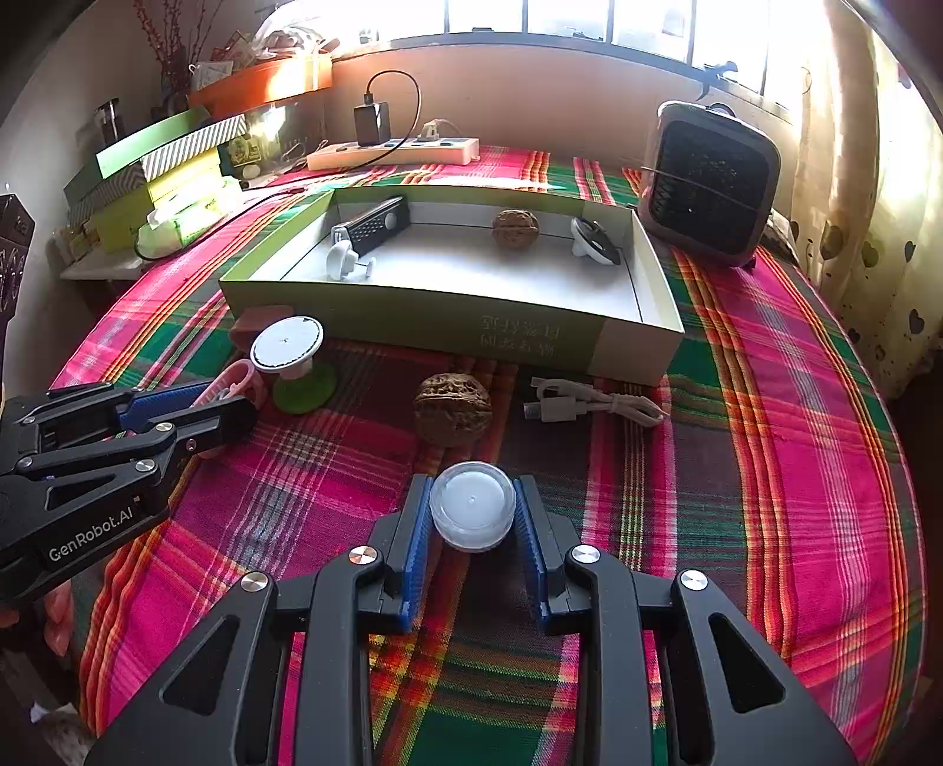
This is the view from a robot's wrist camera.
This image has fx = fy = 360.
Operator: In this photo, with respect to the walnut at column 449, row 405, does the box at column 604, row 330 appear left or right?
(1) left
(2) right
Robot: (2) right
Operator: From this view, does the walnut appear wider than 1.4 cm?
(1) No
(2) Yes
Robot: (2) Yes
